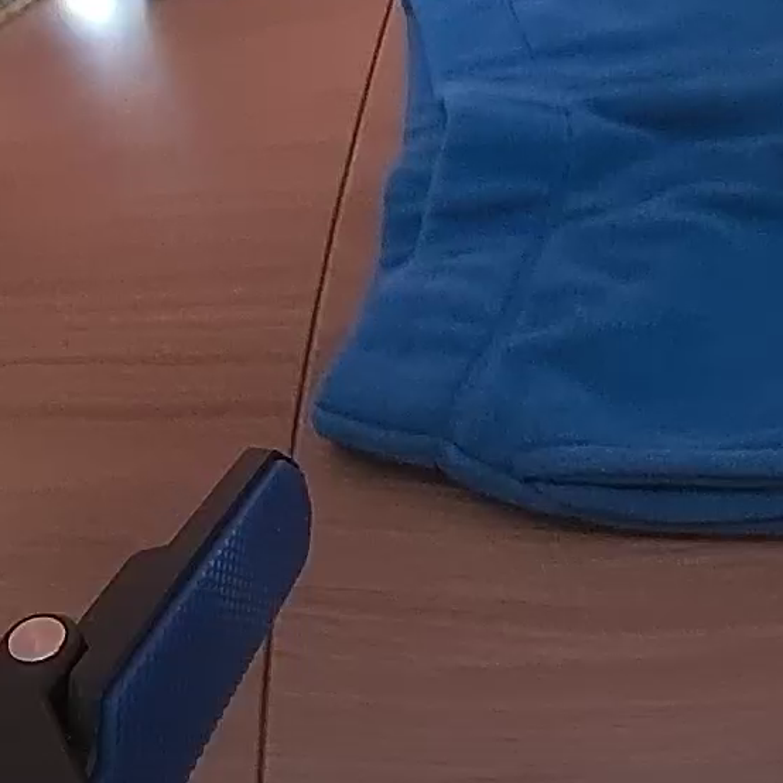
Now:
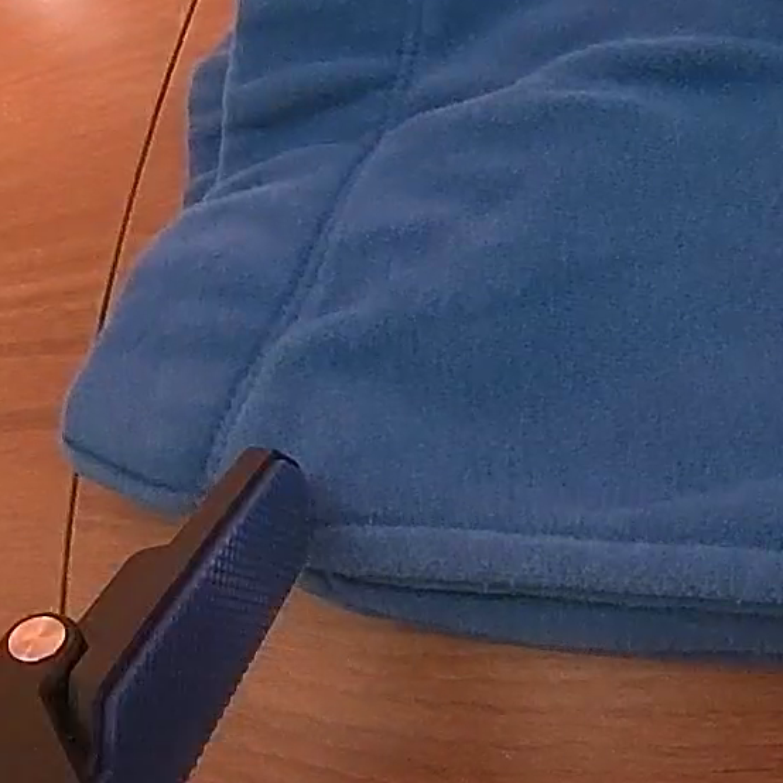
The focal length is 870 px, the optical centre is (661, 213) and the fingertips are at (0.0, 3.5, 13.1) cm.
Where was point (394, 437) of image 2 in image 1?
[585, 399]
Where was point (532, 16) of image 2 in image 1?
[643, 166]
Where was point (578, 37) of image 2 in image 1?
[675, 182]
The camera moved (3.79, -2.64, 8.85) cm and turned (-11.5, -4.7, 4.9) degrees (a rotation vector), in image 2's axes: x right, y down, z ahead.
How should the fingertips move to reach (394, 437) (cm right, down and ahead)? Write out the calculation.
Match in image 1: (585, 399)
Lens distortion: noticeable, but triangulation still works here
Without the rotation = (585, 399) rotated by (11.5, 4.7, -4.9) degrees = (666, 224)
Disparity in x = 666 - 394 = 272 px
Pixels from centre = 666 - 661 = 5 px
Depth = (focal length × move right - pixels from centre × move ahead) / disparity = (870 × 3.79 - 5 × 8.85) / 272 = (3297.3 - 44.25) / 272 = 3253.05 / 272 = 12.0 cm
Right of the camera ≈ -3.9 cm
Down from the camera ≈ 3.3 cm
Offset = (right, down, depth) - fingertips = (-3.9, 3.3, 12.0) - (0.0, 3.5, 13.1) = (-3.9, -0.2, -1.1) cm
Between the fingers? maybe
